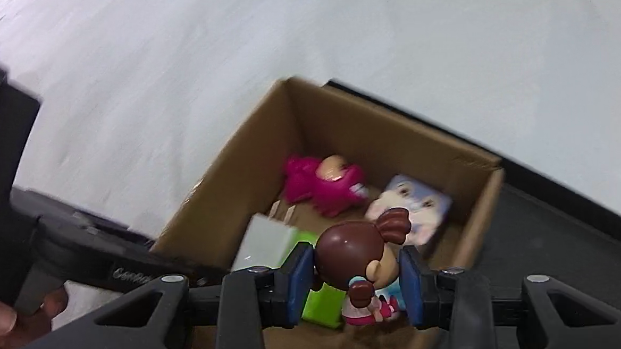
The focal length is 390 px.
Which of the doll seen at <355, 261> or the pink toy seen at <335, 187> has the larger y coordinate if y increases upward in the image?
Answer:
the pink toy
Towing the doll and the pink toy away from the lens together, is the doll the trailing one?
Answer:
yes
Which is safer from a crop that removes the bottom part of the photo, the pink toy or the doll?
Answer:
the pink toy
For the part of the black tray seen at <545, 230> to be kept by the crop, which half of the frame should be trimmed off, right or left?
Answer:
left
